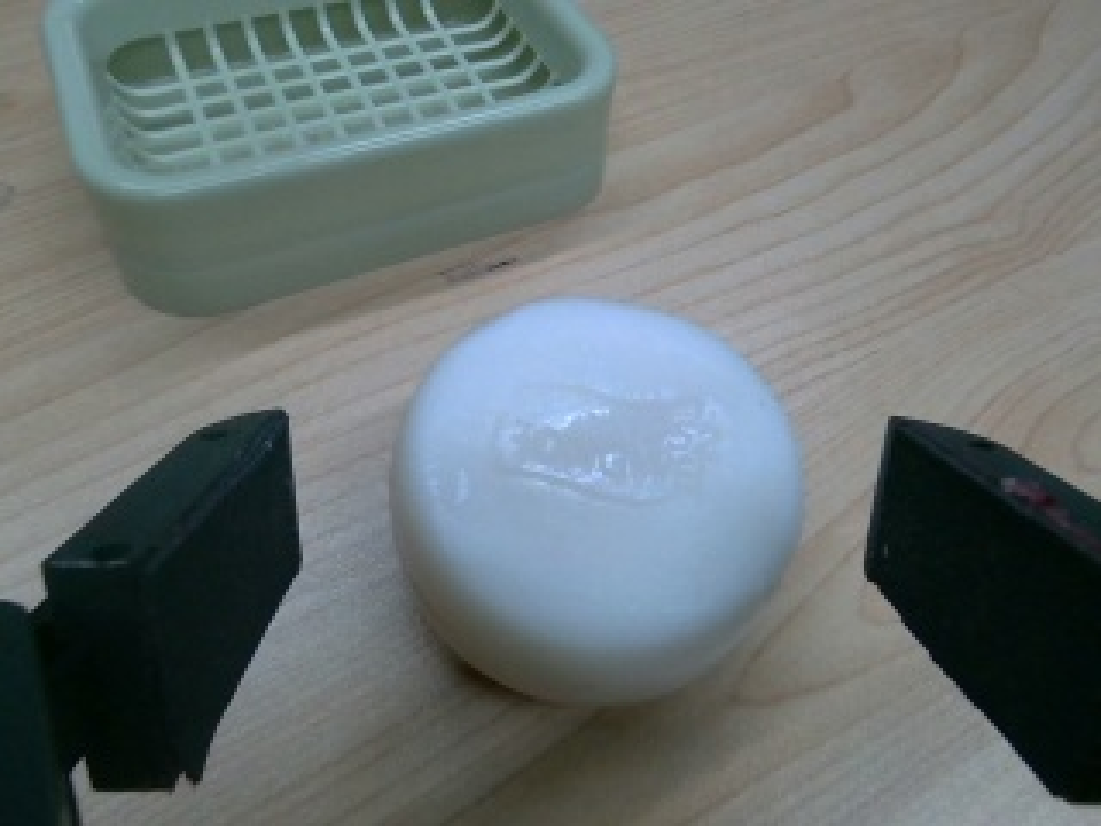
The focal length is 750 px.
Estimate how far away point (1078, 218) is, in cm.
20.5
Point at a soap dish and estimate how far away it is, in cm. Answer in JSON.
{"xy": [390, 94], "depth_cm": 19.0}
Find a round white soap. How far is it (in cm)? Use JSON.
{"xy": [596, 476], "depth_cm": 10.9}
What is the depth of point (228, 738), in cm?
12.2
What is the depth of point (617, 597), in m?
0.103
